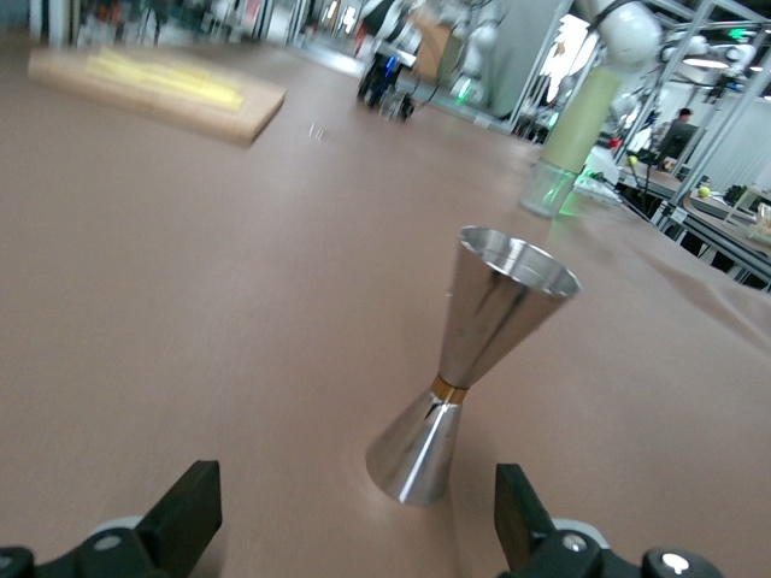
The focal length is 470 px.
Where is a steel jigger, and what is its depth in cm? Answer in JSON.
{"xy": [476, 349], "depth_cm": 17.2}
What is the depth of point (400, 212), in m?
0.539
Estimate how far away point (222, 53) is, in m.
1.091
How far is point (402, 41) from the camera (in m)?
1.097
